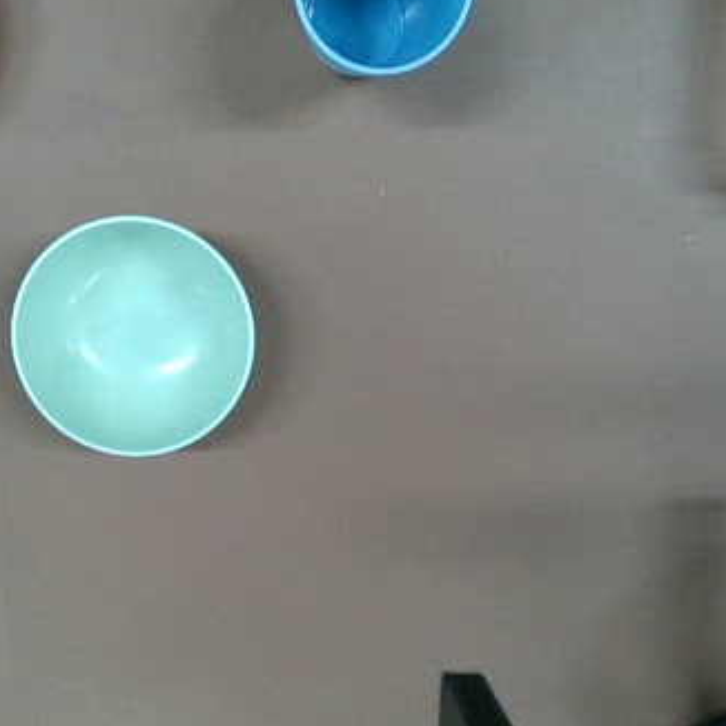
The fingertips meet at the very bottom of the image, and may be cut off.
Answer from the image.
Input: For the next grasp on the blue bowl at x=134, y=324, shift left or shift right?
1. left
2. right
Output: 1.
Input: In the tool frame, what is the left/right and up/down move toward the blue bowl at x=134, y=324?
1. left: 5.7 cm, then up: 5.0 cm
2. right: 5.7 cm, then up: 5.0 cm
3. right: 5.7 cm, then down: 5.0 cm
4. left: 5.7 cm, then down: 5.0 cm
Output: 1.
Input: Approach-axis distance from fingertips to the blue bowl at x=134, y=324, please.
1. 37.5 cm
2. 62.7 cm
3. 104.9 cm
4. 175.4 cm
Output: 1.
